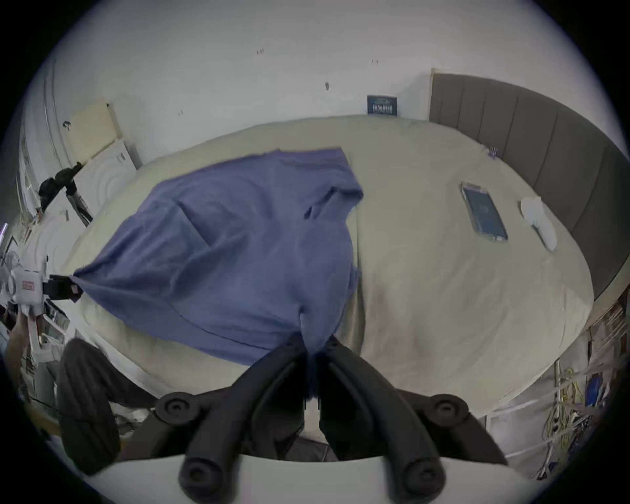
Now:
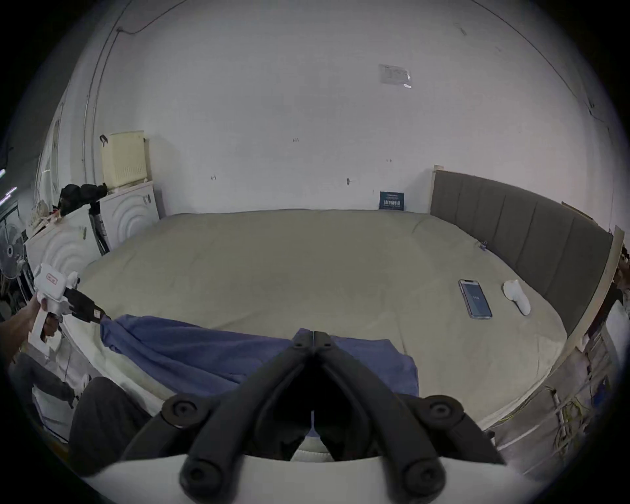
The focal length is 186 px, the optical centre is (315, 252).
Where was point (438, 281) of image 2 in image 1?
[429, 180]
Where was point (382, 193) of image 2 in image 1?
[370, 97]
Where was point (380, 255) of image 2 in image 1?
[352, 151]
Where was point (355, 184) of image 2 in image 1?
[337, 90]
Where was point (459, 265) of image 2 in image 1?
[461, 168]
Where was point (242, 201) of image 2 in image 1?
[213, 128]
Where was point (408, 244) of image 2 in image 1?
[393, 141]
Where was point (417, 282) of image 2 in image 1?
[398, 179]
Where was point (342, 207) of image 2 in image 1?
[324, 115]
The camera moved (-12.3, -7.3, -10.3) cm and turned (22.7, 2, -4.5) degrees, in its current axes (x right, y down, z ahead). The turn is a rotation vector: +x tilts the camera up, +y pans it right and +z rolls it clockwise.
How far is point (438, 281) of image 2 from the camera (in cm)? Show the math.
In image 1: (429, 180)
Lens distortion: too large to triangulate
Depth: about 44.2 cm
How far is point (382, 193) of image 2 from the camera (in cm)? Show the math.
In image 1: (370, 97)
Lens distortion: too large to triangulate
Depth: about 115.6 cm
